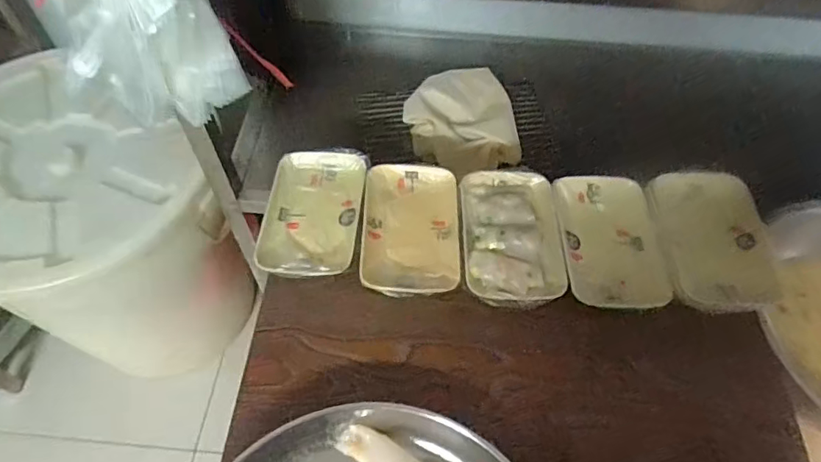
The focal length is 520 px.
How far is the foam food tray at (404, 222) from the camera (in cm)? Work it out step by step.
Opposite edges: (408, 165), (408, 295)
True size ≈ 16.5 cm
Size in pixels = 295 - 165 = 130 px
Depth = focal length × true size / size in pixels = 520 × 16.5 / 130 = 66.0 cm
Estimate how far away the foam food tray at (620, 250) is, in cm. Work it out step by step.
Opposite edges: (600, 176), (626, 308)
True size ≈ 17.0 cm
Size in pixels = √((626 - 600)² + (308 - 176)²) = 135 px
Depth = focal length × true size / size in pixels = 520 × 17.0 / 135 = 65.5 cm
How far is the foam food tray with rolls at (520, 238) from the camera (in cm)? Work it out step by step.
Opposite edges: (513, 170), (513, 306)
True size ≈ 16.9 cm
Size in pixels = 306 - 170 = 136 px
Depth = focal length × true size / size in pixels = 520 × 16.9 / 136 = 64.6 cm
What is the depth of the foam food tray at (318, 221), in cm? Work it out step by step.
Opposite edges: (311, 151), (311, 276)
True size ≈ 16.2 cm
Size in pixels = 276 - 151 = 125 px
Depth = focal length × true size / size in pixels = 520 × 16.2 / 125 = 67.4 cm
